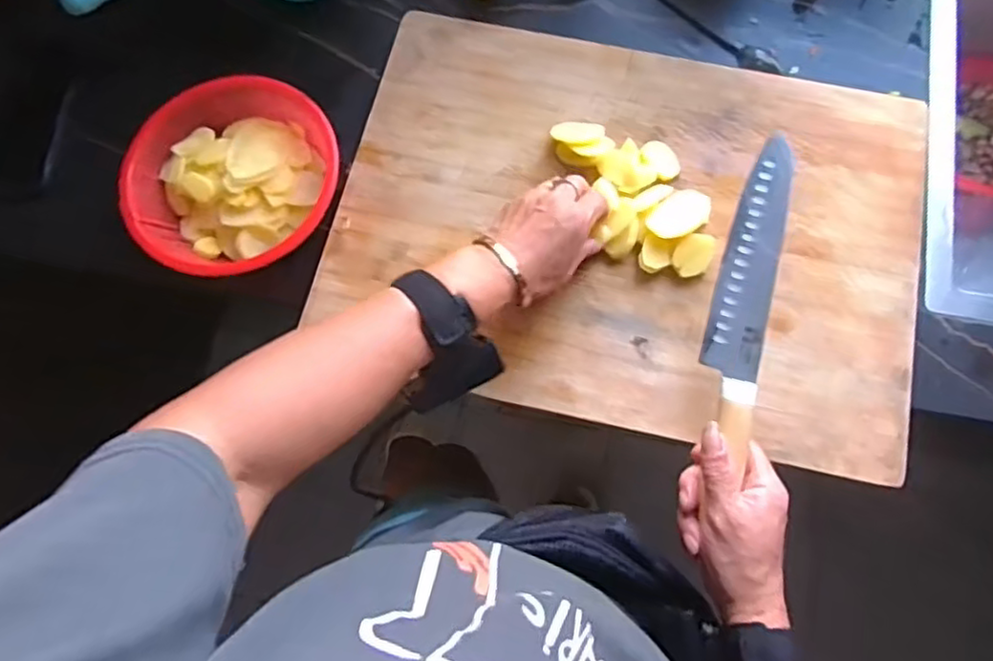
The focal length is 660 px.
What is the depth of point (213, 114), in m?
0.537
